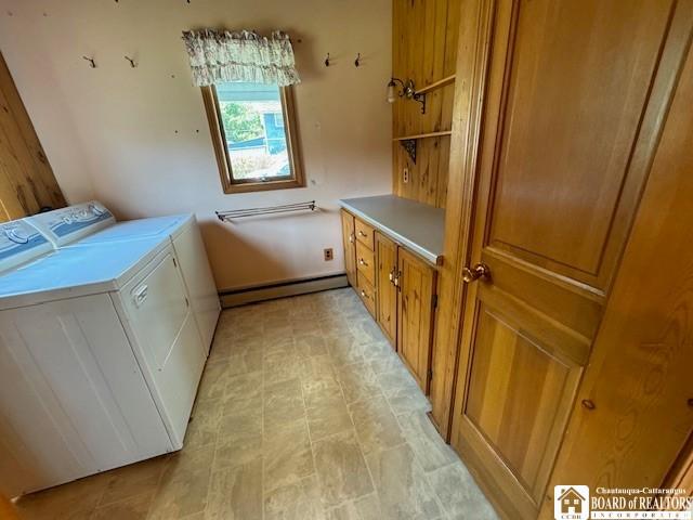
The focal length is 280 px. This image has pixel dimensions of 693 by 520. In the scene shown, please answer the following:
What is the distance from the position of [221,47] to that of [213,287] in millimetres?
1796

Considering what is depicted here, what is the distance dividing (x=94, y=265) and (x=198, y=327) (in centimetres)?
83

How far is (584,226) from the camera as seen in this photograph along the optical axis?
2.05 ft

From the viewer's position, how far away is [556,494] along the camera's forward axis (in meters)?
0.77

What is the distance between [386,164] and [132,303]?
222cm

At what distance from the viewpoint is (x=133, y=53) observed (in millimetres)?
1938

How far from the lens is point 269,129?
231 cm

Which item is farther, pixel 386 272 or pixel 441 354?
pixel 386 272

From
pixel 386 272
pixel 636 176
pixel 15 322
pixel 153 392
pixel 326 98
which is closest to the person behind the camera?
pixel 636 176

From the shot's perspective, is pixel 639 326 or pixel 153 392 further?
pixel 153 392

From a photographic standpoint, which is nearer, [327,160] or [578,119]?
[578,119]

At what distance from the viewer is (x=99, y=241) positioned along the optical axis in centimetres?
164

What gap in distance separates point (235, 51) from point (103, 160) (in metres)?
1.26

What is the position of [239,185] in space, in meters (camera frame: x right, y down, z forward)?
(-0.90, -0.63, 2.39)

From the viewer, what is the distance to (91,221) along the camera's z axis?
1.90m

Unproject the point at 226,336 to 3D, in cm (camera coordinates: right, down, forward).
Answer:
(-95, 61, 225)

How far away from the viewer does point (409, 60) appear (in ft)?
7.04

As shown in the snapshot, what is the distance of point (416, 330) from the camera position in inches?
60.2

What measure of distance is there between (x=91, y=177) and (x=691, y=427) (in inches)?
121

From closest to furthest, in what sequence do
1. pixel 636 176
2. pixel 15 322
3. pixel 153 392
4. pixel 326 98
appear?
pixel 636 176
pixel 15 322
pixel 153 392
pixel 326 98

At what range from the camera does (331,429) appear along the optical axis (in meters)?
1.46

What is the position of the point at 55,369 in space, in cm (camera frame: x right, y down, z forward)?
(-113, 43, 110)

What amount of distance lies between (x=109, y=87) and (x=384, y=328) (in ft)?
8.39
